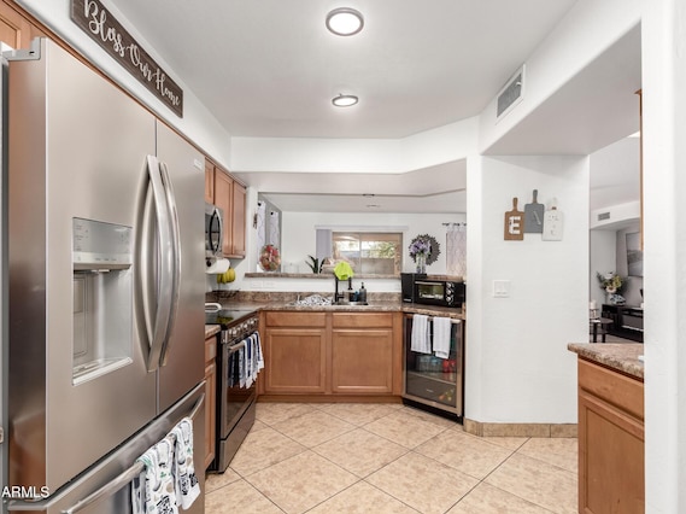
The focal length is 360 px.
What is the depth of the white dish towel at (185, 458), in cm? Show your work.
Edge pixels: (179, 422), (190, 508)
Actual size ≈ 29.4 cm
Apparent size = sqrt((190 - 179)^2 + (508 - 422)^2) = 87 px
Depth = focal length * actual size / apparent size = 360 * 29.4 / 87 = 121.7 cm
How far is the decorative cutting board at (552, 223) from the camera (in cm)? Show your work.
Edge pixels: (555, 206), (552, 241)
Actual size ≈ 26.0 cm
Apparent size = sqrt((555 - 552)^2 + (241 - 206)^2) = 35 px
Depth = focal length * actual size / apparent size = 360 * 26.0 / 35 = 267.4 cm
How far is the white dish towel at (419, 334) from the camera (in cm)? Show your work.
Edge pixels: (422, 314), (421, 353)
Actual size ≈ 33.1 cm
Apparent size = sqrt((422 - 421)^2 + (353 - 314)^2) = 39 px
Depth = focal length * actual size / apparent size = 360 * 33.1 / 39 = 305.5 cm
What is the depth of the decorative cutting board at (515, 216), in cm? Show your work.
Edge pixels: (513, 197), (513, 241)
Actual size ≈ 32.5 cm
Apparent size = 241 - 197 = 44 px
Depth = focal length * actual size / apparent size = 360 * 32.5 / 44 = 265.9 cm
